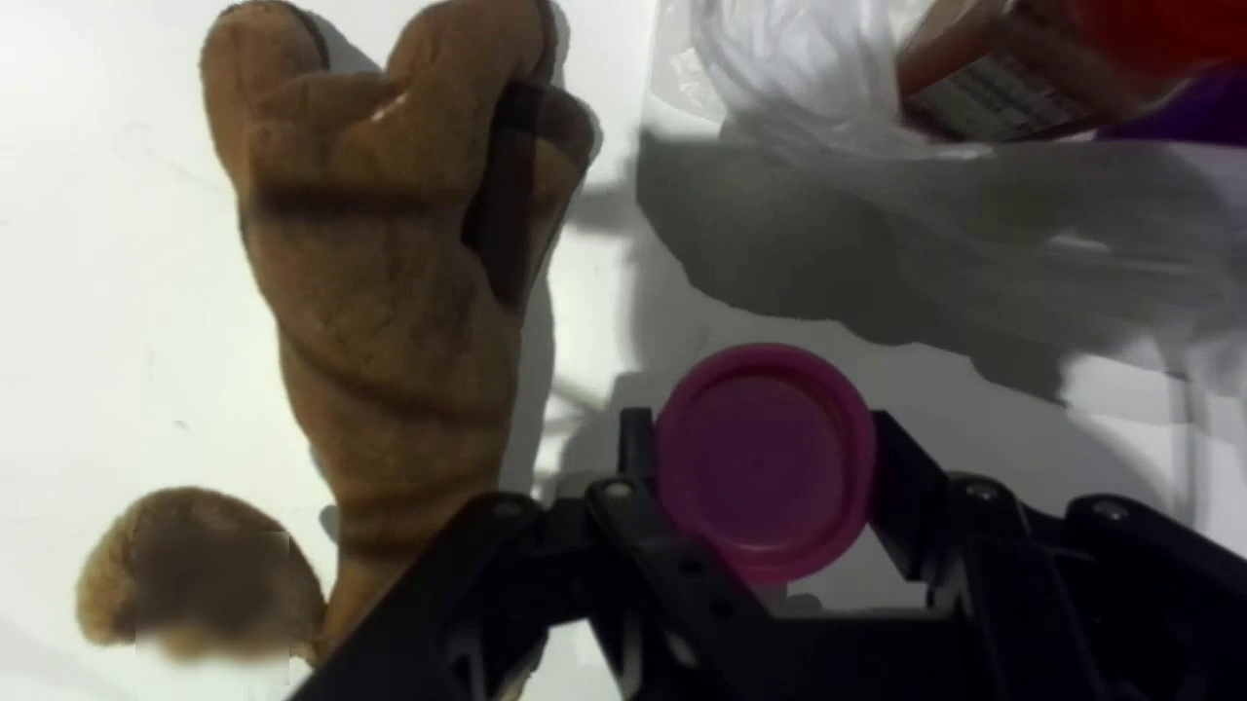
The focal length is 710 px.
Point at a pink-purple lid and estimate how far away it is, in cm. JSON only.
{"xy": [765, 467], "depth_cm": 15.5}
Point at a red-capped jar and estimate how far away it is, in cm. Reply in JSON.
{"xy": [1012, 78], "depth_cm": 16.4}
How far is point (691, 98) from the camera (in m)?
0.227
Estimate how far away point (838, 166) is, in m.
0.176
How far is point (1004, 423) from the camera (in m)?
0.241
